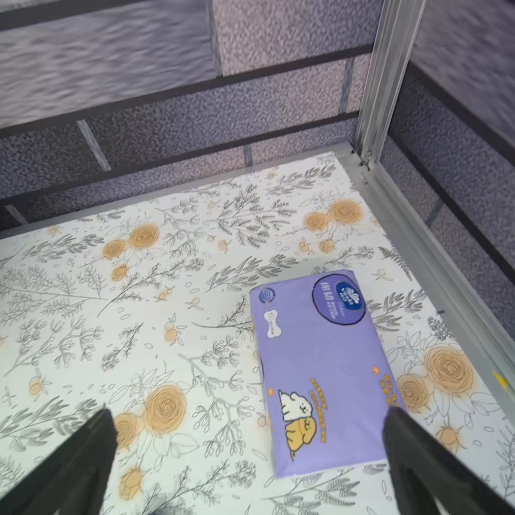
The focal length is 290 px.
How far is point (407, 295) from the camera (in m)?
0.302
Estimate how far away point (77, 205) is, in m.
0.445
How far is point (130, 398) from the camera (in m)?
0.271
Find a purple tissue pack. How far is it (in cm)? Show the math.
Location: (324, 371)
Edges: (262, 382), (388, 362)
Apparent size = sqrt((388 - 262)^2 + (382 - 362)^2) = 128 px
Actual size ≈ 9.4 cm
Distance = focal length * actual size / apparent size = 290 * 9.4 / 128 = 21.3 cm
